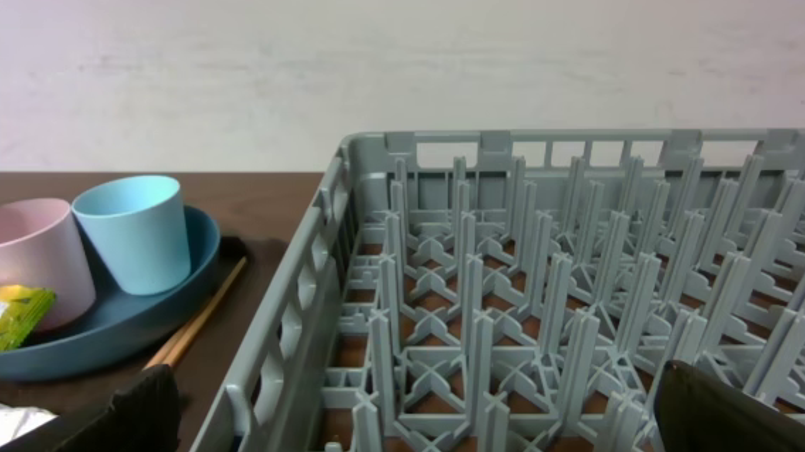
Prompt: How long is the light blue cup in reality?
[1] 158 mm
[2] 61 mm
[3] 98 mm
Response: 3

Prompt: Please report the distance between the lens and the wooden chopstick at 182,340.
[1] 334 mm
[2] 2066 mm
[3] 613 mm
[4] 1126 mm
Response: 1

